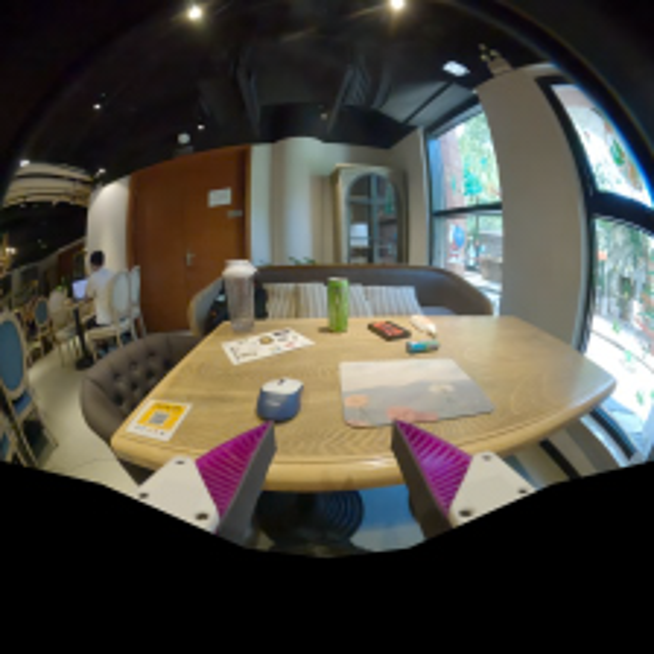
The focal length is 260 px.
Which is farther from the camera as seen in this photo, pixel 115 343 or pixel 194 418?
pixel 115 343

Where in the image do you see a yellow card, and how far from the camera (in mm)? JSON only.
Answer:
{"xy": [156, 418], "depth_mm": 334}

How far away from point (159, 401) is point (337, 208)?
2829 millimetres

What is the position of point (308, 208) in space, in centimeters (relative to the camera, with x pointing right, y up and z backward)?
(-23.8, 143.5, -288.7)

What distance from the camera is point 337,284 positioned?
68.9 centimetres

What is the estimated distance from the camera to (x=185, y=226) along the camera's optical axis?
2817 millimetres

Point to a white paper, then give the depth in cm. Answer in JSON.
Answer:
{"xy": [264, 345], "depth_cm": 64.7}

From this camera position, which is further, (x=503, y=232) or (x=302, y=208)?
(x=302, y=208)

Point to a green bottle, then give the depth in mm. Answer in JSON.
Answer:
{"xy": [340, 305], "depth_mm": 708}

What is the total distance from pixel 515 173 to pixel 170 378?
1.948m

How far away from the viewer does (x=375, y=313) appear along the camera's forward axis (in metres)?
1.501

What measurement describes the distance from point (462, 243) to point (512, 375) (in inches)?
81.71

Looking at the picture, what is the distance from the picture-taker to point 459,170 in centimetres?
186.4

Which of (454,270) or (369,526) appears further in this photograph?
(454,270)

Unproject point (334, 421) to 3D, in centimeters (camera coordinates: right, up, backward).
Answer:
(1.0, -14.1, -35.9)

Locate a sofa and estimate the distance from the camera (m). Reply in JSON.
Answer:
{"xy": [366, 290], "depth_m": 1.683}

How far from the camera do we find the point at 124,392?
62.4cm

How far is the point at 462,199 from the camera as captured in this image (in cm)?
194.0

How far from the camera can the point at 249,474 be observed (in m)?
0.097

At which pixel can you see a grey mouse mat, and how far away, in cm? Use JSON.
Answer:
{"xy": [410, 389], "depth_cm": 43.1}

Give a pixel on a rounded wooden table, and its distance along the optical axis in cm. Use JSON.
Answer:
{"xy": [497, 366], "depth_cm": 48.3}

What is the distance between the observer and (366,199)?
105.51 inches

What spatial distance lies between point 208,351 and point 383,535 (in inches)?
35.29
